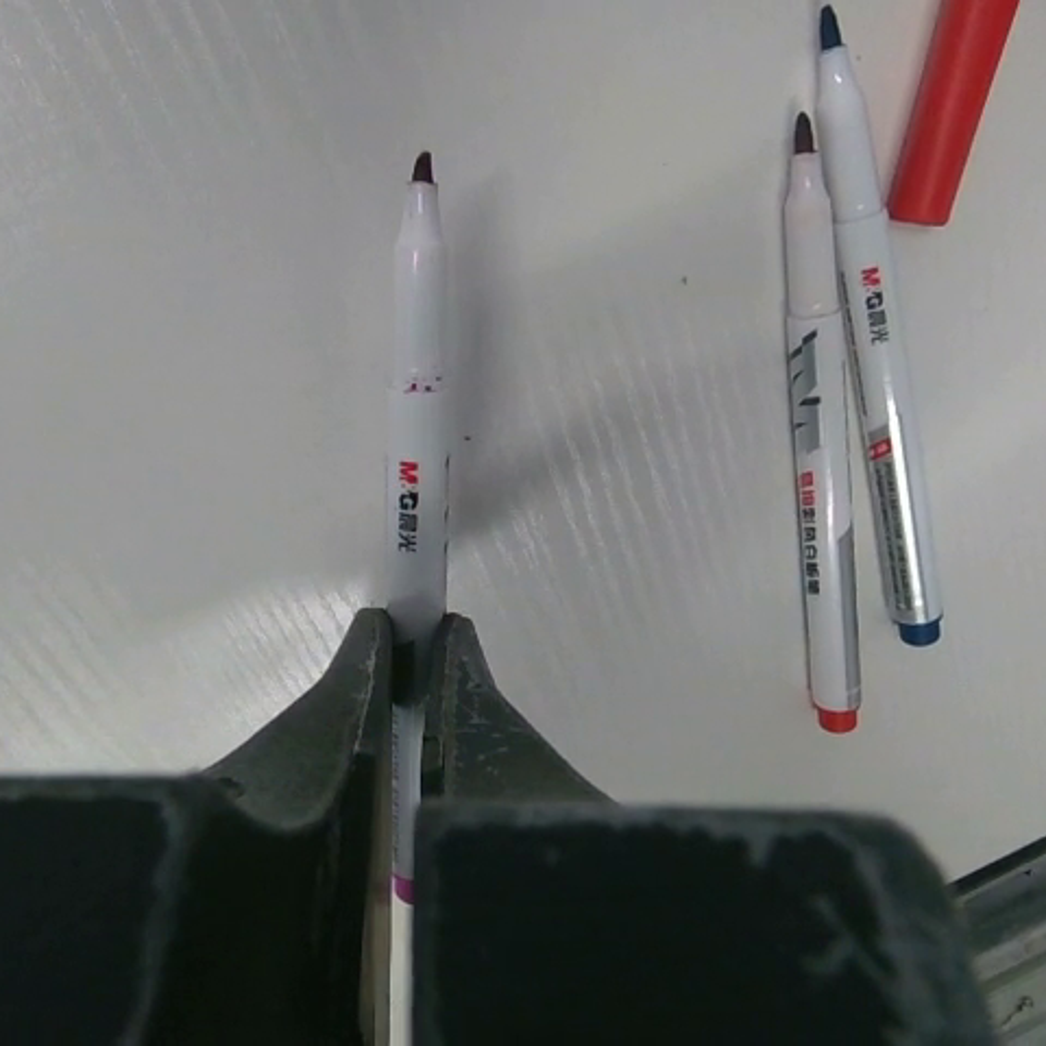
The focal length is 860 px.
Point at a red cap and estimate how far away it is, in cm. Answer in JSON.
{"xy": [909, 201], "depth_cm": 15.9}
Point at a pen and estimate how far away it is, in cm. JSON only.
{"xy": [818, 365], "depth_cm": 16.6}
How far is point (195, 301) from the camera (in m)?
0.14
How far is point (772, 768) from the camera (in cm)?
21.1
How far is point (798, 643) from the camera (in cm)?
19.8
